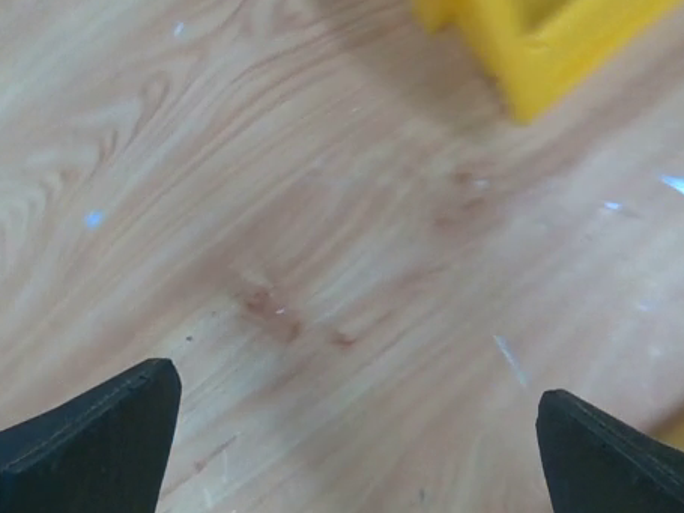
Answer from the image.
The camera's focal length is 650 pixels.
### Q: how far are the fingertips from the yellow cover at (x=544, y=26) in meters?
approximately 0.138 meters

